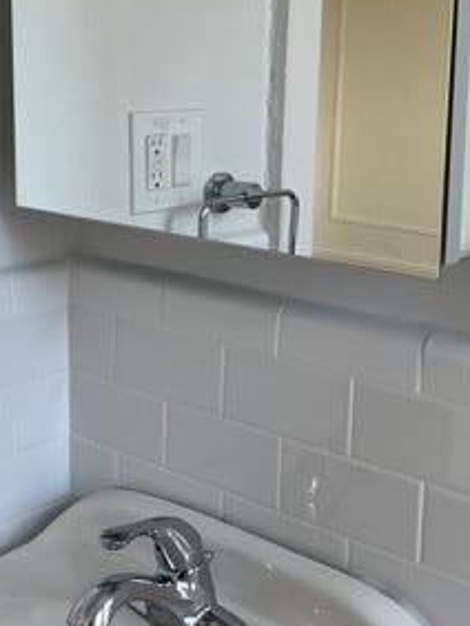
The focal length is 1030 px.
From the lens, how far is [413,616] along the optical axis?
1.08 metres

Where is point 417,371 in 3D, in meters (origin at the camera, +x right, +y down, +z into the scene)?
(0.18, 0.06, 1.03)

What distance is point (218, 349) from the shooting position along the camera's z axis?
3.93 feet

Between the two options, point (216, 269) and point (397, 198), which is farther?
point (216, 269)

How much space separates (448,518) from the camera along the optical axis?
1033 mm

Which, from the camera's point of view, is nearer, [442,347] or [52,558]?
[442,347]

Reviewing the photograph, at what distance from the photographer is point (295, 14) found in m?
0.99

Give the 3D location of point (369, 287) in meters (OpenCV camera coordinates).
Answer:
(0.14, -0.03, 1.07)

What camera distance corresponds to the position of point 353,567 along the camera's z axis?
1.13 m

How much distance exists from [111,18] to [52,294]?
0.38m

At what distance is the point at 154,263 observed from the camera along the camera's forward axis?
1.27 meters

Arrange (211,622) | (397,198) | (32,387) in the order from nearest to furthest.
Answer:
(397,198) → (211,622) → (32,387)

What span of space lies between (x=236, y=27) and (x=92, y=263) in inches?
15.9

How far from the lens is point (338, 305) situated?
1.10 metres

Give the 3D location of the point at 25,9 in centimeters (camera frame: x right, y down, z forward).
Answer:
(-24, -35, 117)

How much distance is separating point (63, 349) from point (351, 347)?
17.9 inches

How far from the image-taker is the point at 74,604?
1.11 m

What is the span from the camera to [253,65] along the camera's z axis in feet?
3.42

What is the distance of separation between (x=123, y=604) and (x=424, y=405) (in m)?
0.35

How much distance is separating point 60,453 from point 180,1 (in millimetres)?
634

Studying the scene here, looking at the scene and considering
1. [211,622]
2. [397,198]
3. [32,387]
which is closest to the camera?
[397,198]

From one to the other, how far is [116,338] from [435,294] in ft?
1.50

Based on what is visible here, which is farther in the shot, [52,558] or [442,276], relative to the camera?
[52,558]
